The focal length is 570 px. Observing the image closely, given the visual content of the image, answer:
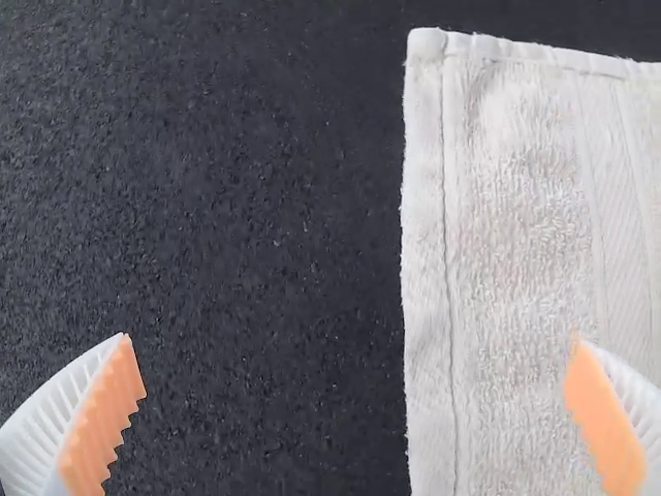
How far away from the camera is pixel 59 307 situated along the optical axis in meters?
0.173

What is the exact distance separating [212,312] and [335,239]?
0.045m

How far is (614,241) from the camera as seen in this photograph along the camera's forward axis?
17.6cm

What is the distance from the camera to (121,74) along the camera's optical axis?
0.637ft

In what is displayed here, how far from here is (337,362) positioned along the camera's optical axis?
0.169 meters

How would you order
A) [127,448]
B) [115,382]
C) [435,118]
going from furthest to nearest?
[435,118]
[127,448]
[115,382]

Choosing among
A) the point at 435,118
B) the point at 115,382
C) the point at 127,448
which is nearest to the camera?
the point at 115,382

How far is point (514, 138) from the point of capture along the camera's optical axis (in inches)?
7.27

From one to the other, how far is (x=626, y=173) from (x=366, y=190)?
0.310 ft

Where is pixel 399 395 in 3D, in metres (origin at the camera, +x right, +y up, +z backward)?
(0.013, -0.041, -0.166)

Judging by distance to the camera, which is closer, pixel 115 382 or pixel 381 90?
pixel 115 382

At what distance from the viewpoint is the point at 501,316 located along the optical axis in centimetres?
17.1

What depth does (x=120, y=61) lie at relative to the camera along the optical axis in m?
0.196

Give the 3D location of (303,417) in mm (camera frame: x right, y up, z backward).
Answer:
(-16, -48, -165)

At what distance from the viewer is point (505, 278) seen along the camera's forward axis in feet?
0.570

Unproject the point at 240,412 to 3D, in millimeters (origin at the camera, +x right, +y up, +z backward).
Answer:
(-35, -47, -165)

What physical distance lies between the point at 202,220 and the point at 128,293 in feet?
0.115

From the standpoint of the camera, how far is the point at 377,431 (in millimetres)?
164

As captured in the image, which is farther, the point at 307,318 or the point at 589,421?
the point at 307,318

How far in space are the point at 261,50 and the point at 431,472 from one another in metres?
0.156

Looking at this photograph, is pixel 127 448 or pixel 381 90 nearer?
pixel 127 448

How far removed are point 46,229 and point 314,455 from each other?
124 mm

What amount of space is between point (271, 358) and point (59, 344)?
7.7 cm
